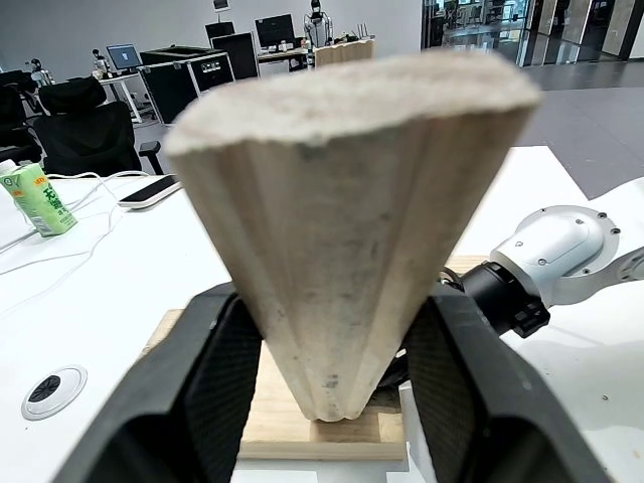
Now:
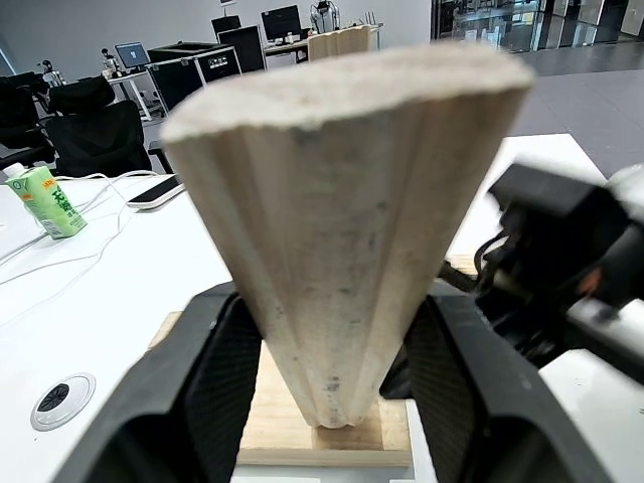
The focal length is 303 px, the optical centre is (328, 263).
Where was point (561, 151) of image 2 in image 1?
[539, 163]
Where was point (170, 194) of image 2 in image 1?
[162, 195]
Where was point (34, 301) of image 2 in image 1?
[24, 296]
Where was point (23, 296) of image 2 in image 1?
[13, 291]
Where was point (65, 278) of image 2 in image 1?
[56, 274]
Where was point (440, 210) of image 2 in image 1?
on the gripper
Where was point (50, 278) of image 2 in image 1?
[40, 274]
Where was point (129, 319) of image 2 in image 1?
[121, 314]
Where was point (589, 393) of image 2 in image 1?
[558, 383]
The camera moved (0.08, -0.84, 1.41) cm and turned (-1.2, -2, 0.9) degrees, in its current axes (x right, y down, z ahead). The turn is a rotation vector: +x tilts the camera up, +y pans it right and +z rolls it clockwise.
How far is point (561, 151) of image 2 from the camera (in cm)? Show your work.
Same point in image 1: (539, 163)
Lens distortion: small
With the camera's turn undone = (539, 163) rotated by (1.2, 2, -0.9) degrees = (555, 150)
Shift in x = 555 − 561 = -6 px, too small to triangulate
Depth by eye ≈ 51.6 cm
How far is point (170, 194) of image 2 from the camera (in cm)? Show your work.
Same point in image 1: (162, 195)
Lens distortion: small
With the camera's turn undone = (162, 195) rotated by (1.2, 2, -0.9) degrees = (174, 192)
Shift in x = 174 − 170 = 4 px, too small to triangulate
Depth by eye ≈ 58.2 cm
